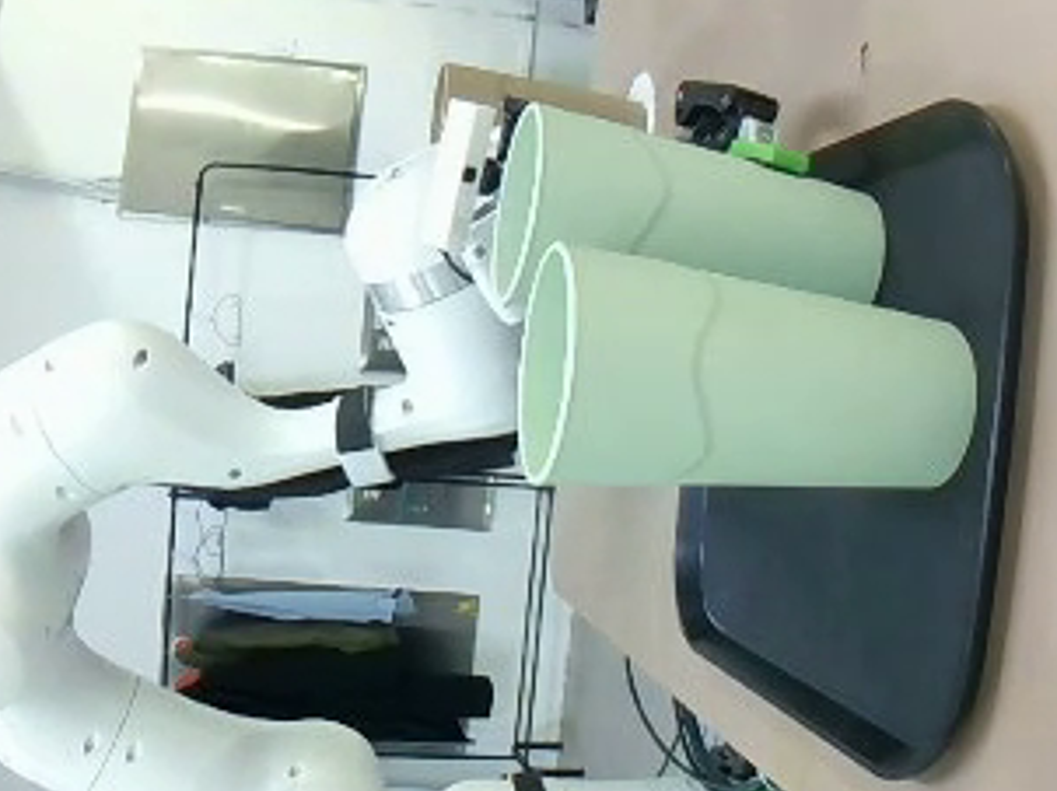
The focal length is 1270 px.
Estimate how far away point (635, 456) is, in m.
0.430
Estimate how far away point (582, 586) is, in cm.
103.9
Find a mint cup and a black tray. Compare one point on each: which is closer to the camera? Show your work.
Mint cup: pixel (666, 376), depth ≈ 41.6 cm
Black tray: pixel (838, 600), depth ≈ 55.9 cm
Comparison: 41.6 < 55.9
Closer: mint cup
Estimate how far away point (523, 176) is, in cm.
51.4
